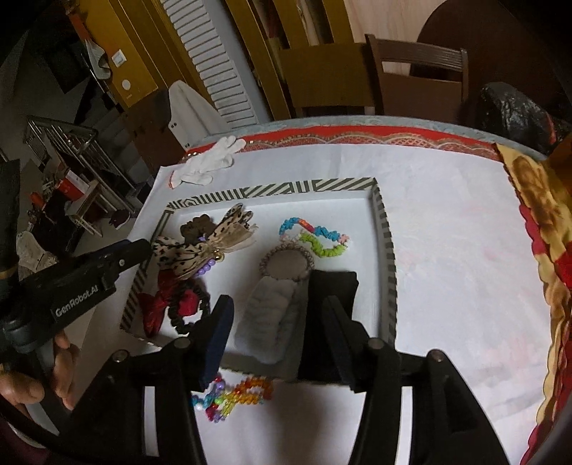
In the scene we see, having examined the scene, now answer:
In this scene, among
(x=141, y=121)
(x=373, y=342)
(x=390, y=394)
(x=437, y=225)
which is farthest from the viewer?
(x=141, y=121)

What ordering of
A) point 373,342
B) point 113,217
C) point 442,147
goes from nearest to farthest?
point 373,342
point 442,147
point 113,217

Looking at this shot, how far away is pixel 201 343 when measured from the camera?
0.077 m

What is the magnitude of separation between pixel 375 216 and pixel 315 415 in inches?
9.07

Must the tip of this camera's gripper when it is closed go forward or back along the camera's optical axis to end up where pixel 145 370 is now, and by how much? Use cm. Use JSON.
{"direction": "back", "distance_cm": 6.9}

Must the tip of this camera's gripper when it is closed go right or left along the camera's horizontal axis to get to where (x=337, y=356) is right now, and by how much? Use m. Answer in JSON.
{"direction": "right", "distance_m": 0.025}

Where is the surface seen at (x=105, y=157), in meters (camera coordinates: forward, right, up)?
(1.545, -1.691, 0.858)

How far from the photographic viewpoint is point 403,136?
12.84 inches

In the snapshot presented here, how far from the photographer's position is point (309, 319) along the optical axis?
19.1 centimetres

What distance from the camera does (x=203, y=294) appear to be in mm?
252

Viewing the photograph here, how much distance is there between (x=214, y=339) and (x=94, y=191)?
8.788 feet

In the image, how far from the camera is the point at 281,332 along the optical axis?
18.6cm

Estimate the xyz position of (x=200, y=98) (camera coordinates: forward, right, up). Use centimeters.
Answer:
(76.5, -33.2, 64.0)

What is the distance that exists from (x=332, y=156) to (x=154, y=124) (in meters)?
0.934

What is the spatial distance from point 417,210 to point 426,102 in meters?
0.631

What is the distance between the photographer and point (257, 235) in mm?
290

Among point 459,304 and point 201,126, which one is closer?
point 459,304

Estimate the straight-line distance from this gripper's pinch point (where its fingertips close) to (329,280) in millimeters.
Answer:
87

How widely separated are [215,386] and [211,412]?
3.2cm

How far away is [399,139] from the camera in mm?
325

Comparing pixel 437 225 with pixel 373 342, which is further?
pixel 437 225

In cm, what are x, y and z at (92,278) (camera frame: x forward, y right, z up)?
(9.3, -10.6, -2.0)

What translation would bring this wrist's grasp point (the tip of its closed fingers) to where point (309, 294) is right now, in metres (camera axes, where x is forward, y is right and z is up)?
(0.074, 0.030, -0.011)

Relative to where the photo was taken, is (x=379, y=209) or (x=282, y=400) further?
(x=379, y=209)

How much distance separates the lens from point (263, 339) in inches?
6.95

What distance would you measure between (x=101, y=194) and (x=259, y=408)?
2.839 metres

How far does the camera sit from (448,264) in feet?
0.636
